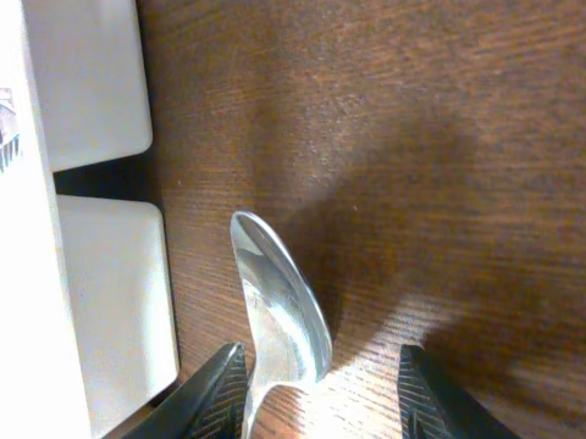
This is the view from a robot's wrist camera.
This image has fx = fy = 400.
Could you tell me how far apart the surface at (x=153, y=332) and the surface at (x=506, y=270) really are? In inches, please. Answer: 5.5 inches.
What's the distance to the surface at (x=153, y=332) from the camera position? In inches, please. Answer: 6.6 inches.
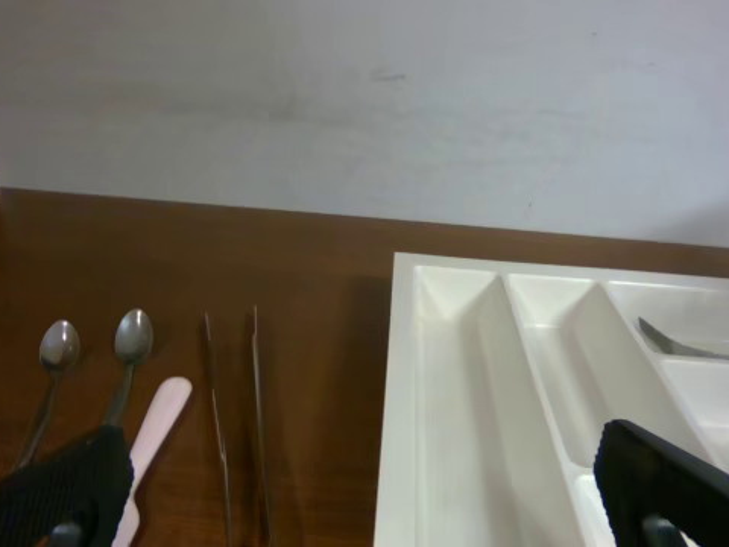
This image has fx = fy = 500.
Could you tell me how far apart the surface at (x=438, y=122) and the surface at (x=287, y=180) really are? In inches, please. Answer: 7.7 inches.
What's the distance to the surface at (x=378, y=336) from the camera position? In inches, please. Answer: 16.1 inches.
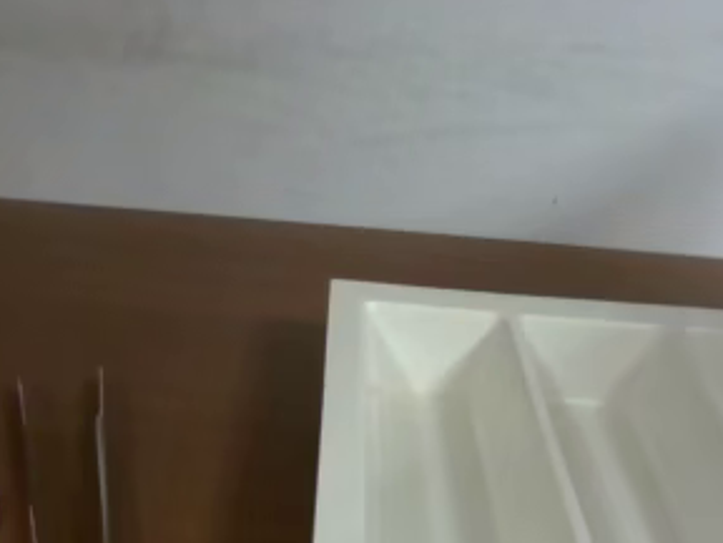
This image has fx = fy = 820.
Could you tell me how far apart the surface at (x=503, y=204) and the surface at (x=525, y=272) really are? In inches, please. Answer: 2.6 inches.
What's the distance to the surface at (x=525, y=272) from the camera position? In inches, please. Answer: 22.7 inches.
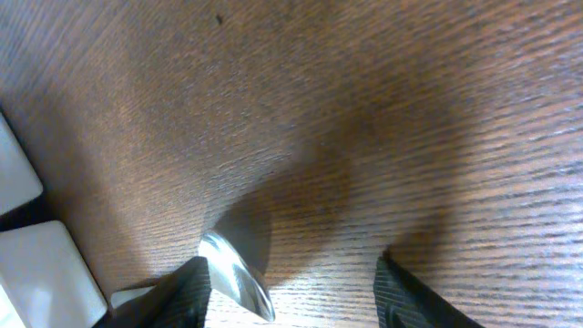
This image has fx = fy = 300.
Could you tell me how far apart the surface at (x=262, y=41) and the surface at (x=244, y=205) really are? In inches, please. Answer: 2.4 inches.
What's the distance to the surface at (x=207, y=166) from the camera position? In inches, please. Answer: 4.9 inches.
